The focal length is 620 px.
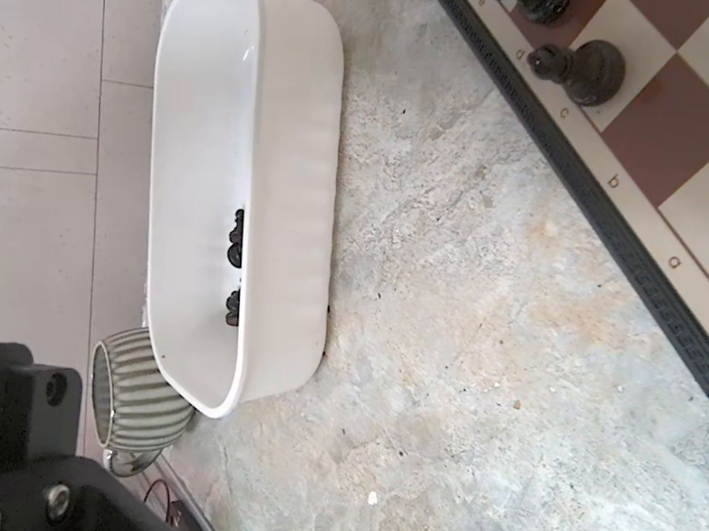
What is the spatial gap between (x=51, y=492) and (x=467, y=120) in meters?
0.22

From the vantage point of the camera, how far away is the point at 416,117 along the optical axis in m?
0.31

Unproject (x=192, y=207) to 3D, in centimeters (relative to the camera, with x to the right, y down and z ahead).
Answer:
(-11.9, -3.8, 43.5)

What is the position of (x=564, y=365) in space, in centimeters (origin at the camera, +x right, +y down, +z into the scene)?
(7.9, 3.7, 24.7)

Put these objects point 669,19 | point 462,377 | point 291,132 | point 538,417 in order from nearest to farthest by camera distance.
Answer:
point 669,19 < point 538,417 < point 462,377 < point 291,132

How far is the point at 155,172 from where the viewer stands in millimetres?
423

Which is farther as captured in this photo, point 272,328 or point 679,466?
point 272,328

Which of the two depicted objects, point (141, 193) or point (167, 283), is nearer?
point (167, 283)

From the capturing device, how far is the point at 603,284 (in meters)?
0.23

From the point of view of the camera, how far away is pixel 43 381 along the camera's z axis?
14.5cm

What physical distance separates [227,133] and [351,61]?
0.405 feet

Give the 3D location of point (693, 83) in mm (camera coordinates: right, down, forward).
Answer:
(99, -50, 192)

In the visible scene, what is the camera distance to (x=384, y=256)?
33.4cm

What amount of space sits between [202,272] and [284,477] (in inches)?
5.78

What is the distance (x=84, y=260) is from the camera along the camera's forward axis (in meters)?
0.69

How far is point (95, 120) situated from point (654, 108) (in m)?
0.61

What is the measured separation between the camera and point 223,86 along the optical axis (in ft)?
1.41

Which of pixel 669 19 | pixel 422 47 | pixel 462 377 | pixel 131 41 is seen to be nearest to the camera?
pixel 669 19

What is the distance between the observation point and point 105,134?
0.68 metres

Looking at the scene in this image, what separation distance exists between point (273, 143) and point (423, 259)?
0.318 feet

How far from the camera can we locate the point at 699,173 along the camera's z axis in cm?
19.1

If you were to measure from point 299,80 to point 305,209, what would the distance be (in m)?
0.07

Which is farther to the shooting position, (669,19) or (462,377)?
(462,377)
